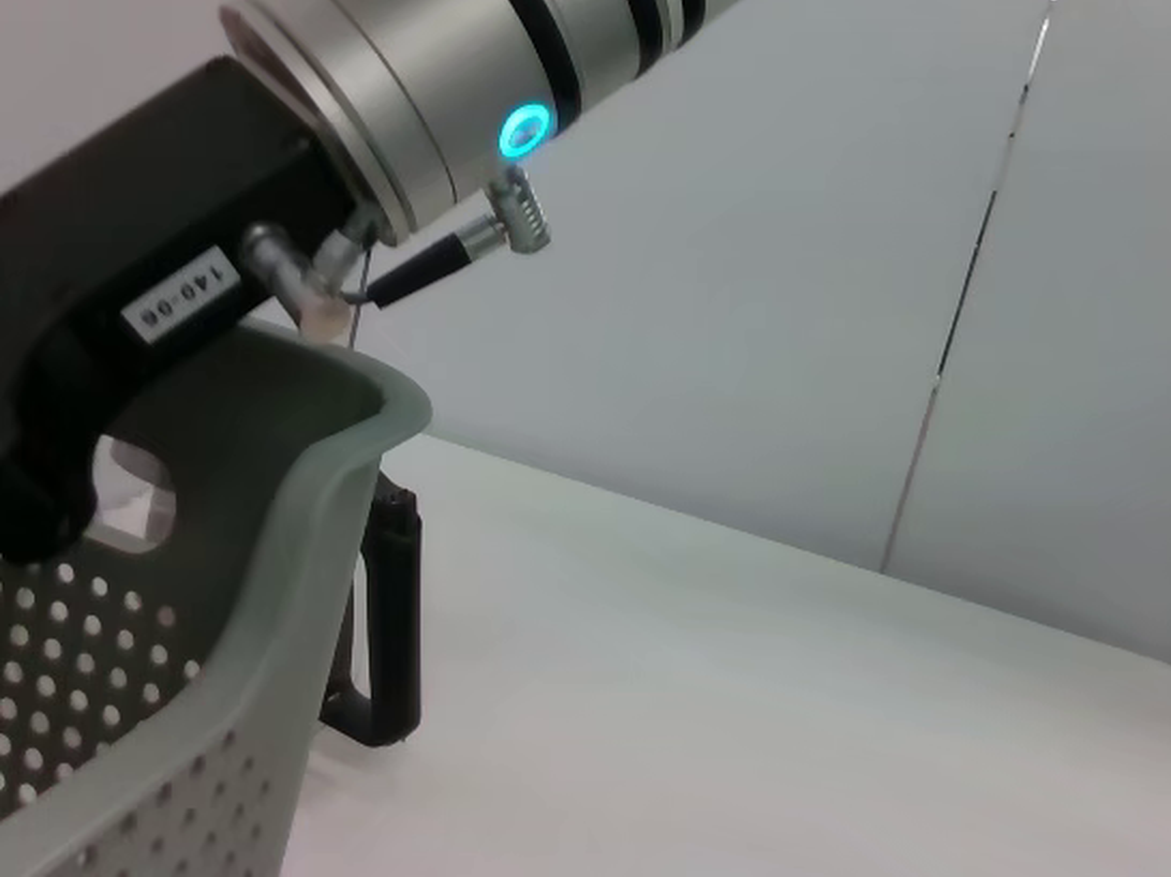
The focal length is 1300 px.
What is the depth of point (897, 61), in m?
0.797
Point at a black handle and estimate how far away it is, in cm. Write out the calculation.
Location: (378, 721)
Edges: (362, 745), (420, 516)
Span in pixels = √((420 - 362)² + (745 - 516)²) = 236 px
True span ≈ 8.4 cm
Distance = focal length · true span / span in pixels = 1300 · 8.4 / 236 = 46.3 cm
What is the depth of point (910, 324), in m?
0.828
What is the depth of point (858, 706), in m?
0.635
